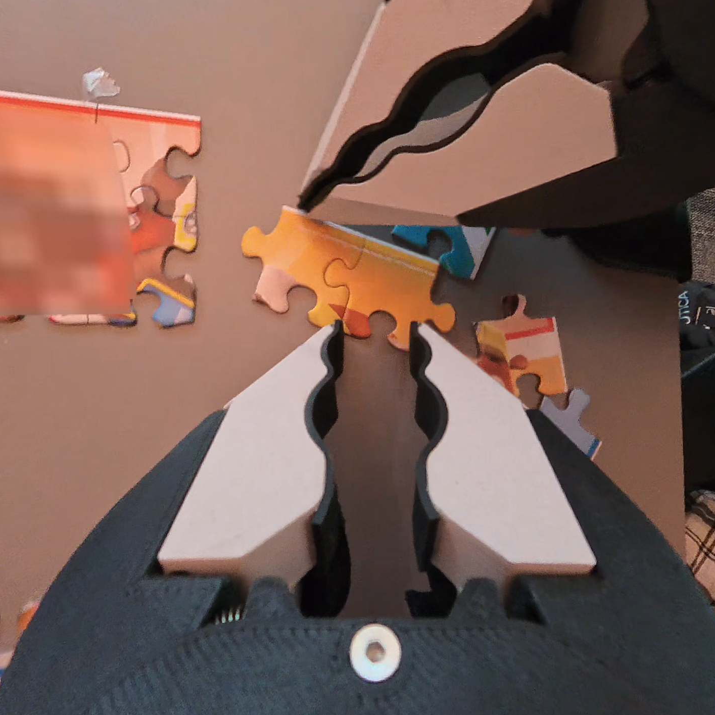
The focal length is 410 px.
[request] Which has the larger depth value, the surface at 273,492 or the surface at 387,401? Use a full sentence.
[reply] Checking the surface at 273,492 against the surface at 387,401, the farther from the camera turns out to be the surface at 387,401.
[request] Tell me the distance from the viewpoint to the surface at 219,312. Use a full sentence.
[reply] Seen from the camera, the surface at 219,312 lies at a depth of 15.1cm.
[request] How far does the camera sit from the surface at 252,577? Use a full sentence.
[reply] In camera coordinates, the surface at 252,577 has a depth of 6.3cm.
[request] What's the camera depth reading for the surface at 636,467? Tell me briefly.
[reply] The surface at 636,467 lies at roughly 16.9cm from the camera.
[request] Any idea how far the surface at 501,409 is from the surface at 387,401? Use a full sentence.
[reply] In the real scene, the surface at 501,409 and the surface at 387,401 are separated by 6.8cm, point to point.
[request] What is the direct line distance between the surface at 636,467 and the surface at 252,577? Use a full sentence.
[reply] Taking depth into account, the surface at 636,467 and the surface at 252,577 are 17.5cm apart.
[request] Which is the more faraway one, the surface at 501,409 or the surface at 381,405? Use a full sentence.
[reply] Of the surface at 501,409 and the surface at 381,405, the one with the larger depth is the surface at 381,405.
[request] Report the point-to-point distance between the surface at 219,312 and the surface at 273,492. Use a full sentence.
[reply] The vector from the surface at 219,312 to the surface at 273,492 has a length of 9.3cm.
